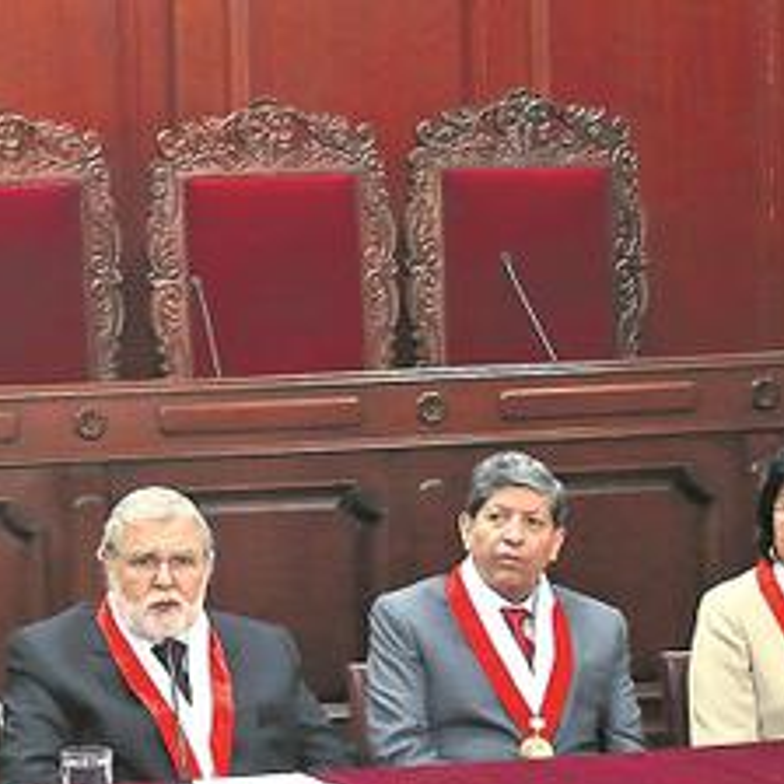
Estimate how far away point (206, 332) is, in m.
7.09
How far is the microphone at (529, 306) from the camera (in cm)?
723.4
